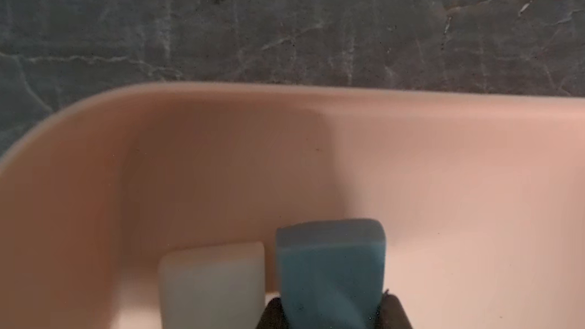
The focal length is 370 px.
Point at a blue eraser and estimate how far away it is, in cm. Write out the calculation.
Position in the image: (330, 254)
Edge pixels: (285, 315), (377, 308)
Span in pixels = sqrt((377 - 285)^2 + (315 - 308)^2) = 92 px
Real span: about 2.1 cm
Distance = focal length * real span / span in pixels = 370 * 2.1 / 92 = 8.4 cm
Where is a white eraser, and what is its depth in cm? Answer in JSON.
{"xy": [211, 282], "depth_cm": 8.7}
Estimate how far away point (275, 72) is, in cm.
9.6
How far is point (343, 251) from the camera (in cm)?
8.3
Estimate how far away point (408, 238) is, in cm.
11.0
